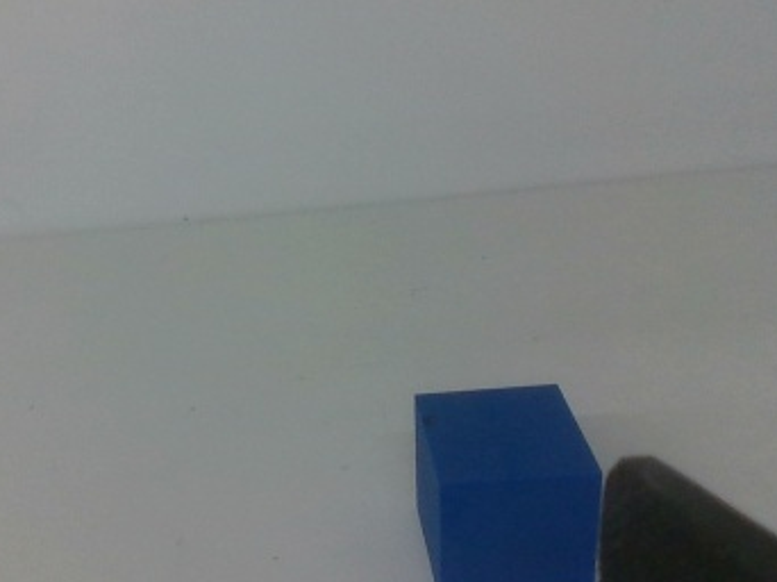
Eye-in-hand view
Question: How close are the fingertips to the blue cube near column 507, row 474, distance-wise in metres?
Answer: 0.222

